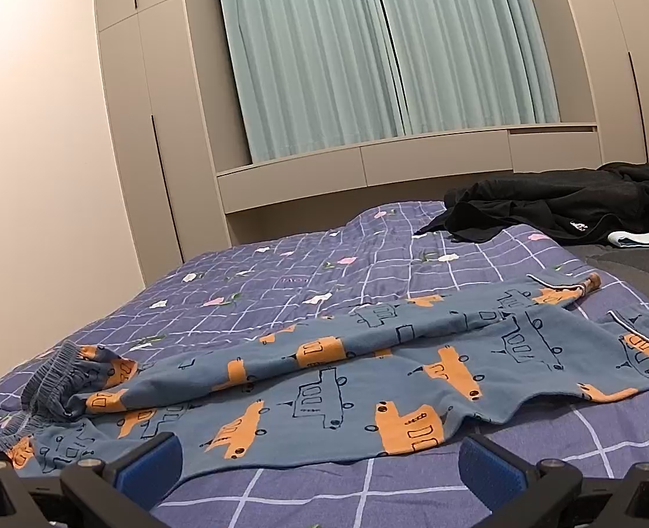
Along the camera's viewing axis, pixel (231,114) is 2.37 m out.
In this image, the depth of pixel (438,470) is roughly 0.22 m.
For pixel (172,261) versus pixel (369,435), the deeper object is pixel (172,261).
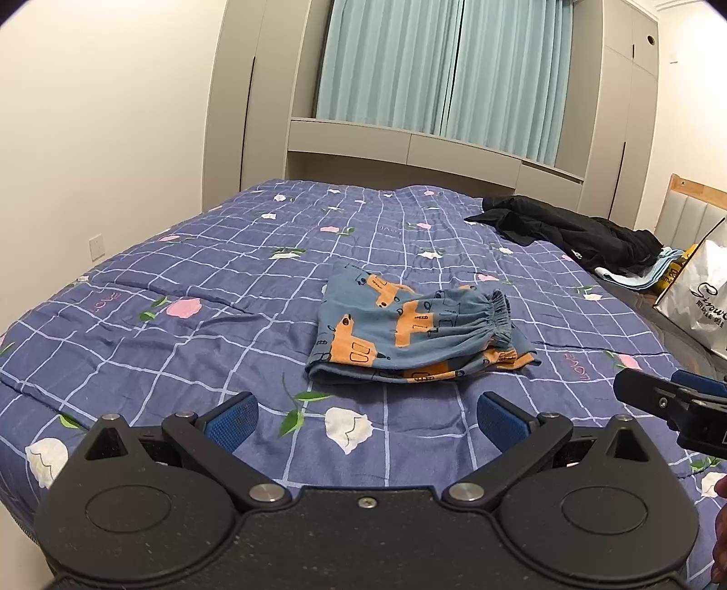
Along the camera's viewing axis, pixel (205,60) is 1.41 m out.
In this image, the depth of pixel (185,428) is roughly 0.08 m.
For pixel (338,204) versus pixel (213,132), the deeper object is pixel (213,132).
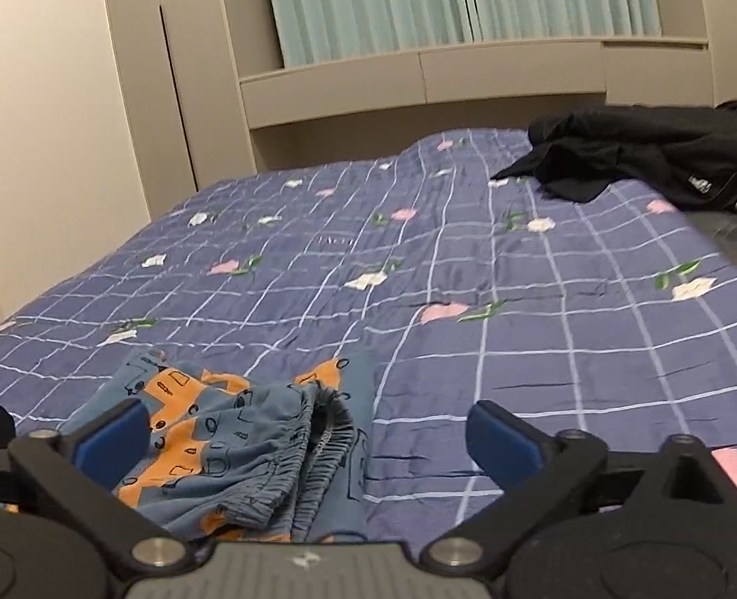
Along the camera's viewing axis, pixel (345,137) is 1.95 m out.
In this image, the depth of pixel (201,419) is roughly 0.31 m.
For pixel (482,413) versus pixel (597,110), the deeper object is pixel (597,110).
